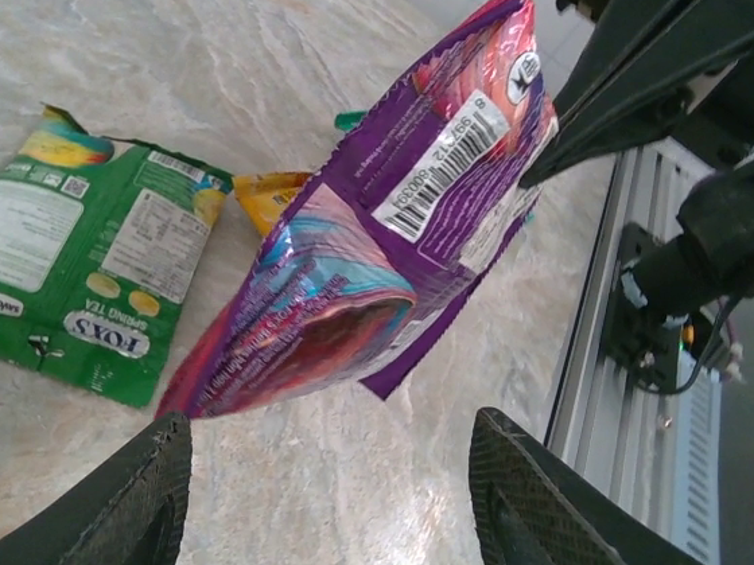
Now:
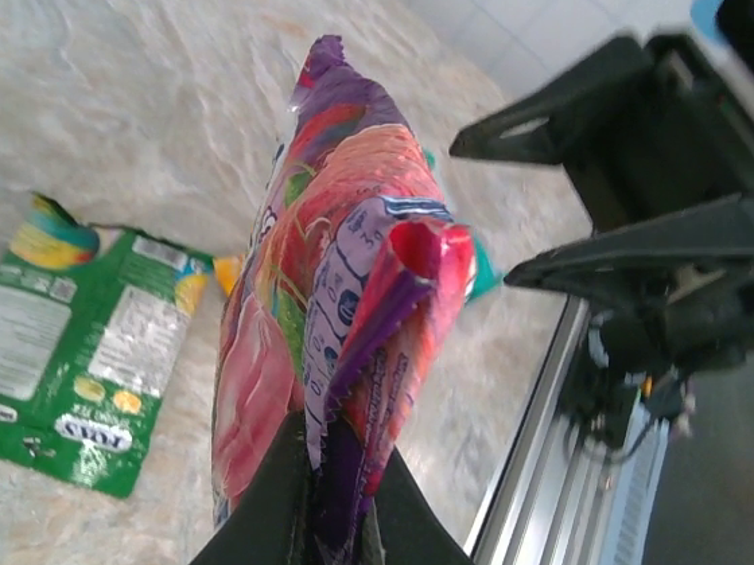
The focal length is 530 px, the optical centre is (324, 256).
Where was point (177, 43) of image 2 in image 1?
[185, 7]
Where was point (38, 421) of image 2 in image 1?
[46, 317]
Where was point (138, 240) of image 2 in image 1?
[153, 153]
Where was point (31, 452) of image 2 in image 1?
[38, 352]
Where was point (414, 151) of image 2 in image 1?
moved
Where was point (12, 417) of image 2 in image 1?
[18, 311]
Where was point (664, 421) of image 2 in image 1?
[713, 370]
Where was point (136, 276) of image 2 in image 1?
[153, 181]
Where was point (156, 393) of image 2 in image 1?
[176, 299]
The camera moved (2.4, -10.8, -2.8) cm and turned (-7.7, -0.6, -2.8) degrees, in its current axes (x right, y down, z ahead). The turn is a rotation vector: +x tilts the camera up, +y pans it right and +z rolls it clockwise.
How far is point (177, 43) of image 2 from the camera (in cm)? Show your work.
Match in image 1: (185, 7)
Lens distortion: small
With the camera's turn undone = (185, 7) rotated by (7.7, 0.6, 2.8) degrees = (195, -93)
Shift in y = -93 - 43 = -136 px
Pixels from centre = -93 - 256 = -349 px
Depth = (focal length * move down - pixels from centre * move ahead) / shift = (530 * (-10.8) - (-349) * (-2.8)) / (-136) = (-5724 - 977.2) / (-136) = -6701.2 / (-136) = 49.3 cm
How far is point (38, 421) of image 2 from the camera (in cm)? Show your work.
Match in image 1: (46, 317)
Lens distortion: small
With the camera's turn undone = (46, 317) rotated by (7.7, 0.6, 2.8) degrees = (53, 232)
Shift in y = 232 - 421 = -189 px
Pixels from centre = 232 - 256 = -24 px
Depth = (focal length * move down - pixels from centre * move ahead) / shift = (530 * (-10.8) - (-24) * (-2.8)) / (-189) = (-5724 - 67.2) / (-189) = -5791.2 / (-189) = 30.6 cm
